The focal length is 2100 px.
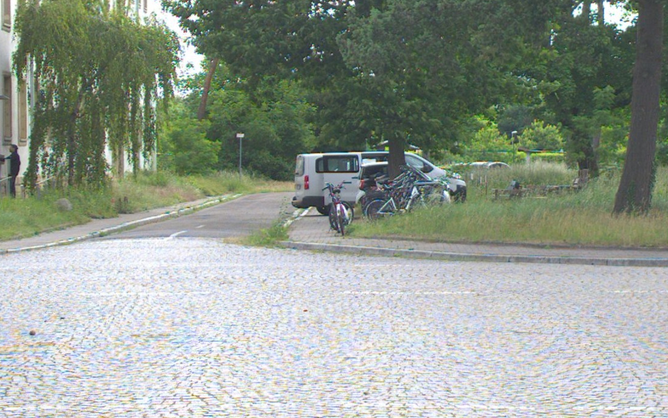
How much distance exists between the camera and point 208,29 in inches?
2108

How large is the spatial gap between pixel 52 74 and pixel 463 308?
4367 cm

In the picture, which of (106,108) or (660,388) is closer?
(660,388)

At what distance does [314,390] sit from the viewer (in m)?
13.5

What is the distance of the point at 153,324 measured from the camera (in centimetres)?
1925

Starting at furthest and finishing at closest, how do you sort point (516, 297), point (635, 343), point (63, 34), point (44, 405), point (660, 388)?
1. point (63, 34)
2. point (516, 297)
3. point (635, 343)
4. point (660, 388)
5. point (44, 405)

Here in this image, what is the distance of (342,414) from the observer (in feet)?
40.3

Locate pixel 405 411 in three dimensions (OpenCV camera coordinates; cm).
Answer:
(42, 119, 1244)

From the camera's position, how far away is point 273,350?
16437 mm

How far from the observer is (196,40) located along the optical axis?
212 feet

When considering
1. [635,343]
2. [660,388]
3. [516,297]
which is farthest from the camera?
[516,297]

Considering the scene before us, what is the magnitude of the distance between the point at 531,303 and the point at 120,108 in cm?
4262

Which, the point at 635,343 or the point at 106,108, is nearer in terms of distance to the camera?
the point at 635,343

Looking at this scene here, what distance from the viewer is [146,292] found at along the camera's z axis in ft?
77.7

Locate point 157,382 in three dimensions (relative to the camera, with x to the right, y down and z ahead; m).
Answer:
(-1.18, 1.16, 14.12)

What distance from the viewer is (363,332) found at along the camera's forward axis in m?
18.2

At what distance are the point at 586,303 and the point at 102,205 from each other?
120 feet

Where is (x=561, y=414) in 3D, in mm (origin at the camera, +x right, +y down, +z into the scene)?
(1355, 1215, 12458)

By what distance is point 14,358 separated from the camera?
636 inches

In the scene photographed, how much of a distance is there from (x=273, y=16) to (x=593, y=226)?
63.8 feet

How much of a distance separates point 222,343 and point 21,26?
4800 centimetres

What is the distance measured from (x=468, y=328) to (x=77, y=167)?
157 feet

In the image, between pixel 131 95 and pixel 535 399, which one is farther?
pixel 131 95
